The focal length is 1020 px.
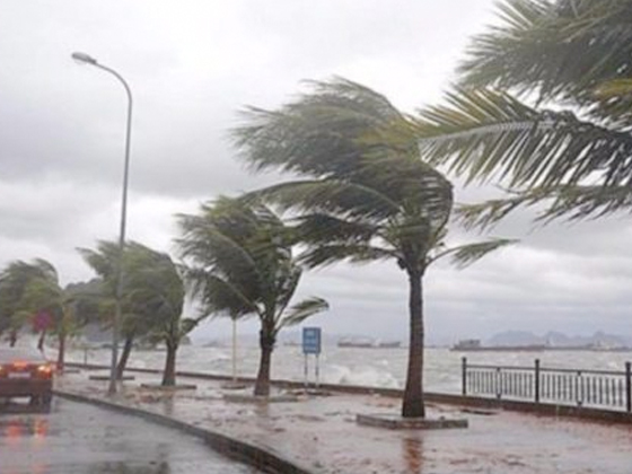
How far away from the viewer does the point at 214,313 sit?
1131 inches

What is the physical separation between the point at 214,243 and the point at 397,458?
46.5ft

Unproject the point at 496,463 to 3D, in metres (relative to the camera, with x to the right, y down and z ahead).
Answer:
(2.30, 2.89, 13.00)

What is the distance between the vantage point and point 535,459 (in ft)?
44.0

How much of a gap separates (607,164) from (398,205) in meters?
9.39

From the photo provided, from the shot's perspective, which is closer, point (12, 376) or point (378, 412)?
point (378, 412)

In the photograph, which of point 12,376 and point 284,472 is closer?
point 284,472

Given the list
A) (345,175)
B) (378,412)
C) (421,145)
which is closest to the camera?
(421,145)

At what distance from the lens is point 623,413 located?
1985cm

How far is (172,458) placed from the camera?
14187 millimetres

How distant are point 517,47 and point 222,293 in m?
19.3

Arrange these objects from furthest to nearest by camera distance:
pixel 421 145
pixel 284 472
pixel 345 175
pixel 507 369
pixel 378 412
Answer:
pixel 507 369, pixel 378 412, pixel 345 175, pixel 284 472, pixel 421 145

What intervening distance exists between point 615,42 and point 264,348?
19911 mm

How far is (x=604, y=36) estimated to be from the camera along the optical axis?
27.4 ft

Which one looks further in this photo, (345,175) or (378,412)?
(378,412)

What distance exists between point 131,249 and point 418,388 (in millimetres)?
18330

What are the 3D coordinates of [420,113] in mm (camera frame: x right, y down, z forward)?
(848, -1004, 8273)

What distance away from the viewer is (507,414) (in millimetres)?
21994

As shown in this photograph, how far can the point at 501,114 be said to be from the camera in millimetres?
8402

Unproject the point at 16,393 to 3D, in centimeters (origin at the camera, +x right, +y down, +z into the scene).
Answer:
(-809, 422, 2729)

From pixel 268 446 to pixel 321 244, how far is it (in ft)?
17.6

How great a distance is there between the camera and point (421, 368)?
18989 millimetres

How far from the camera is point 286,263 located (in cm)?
2669
